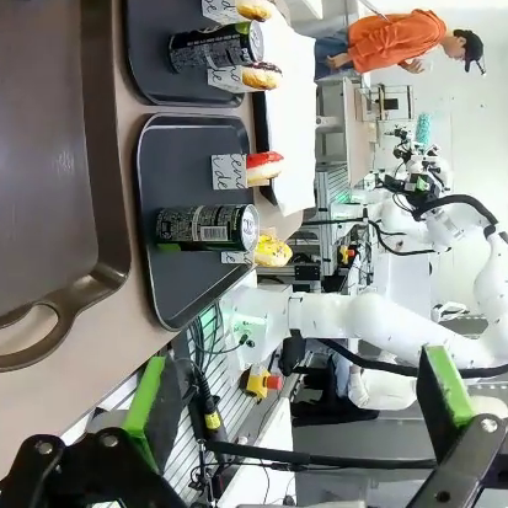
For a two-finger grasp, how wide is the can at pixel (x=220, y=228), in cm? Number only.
5
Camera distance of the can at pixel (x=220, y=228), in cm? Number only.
47
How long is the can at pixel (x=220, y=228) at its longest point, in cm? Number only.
12
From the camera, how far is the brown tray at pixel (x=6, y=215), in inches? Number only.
11
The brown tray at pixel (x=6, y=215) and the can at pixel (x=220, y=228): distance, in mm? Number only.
230
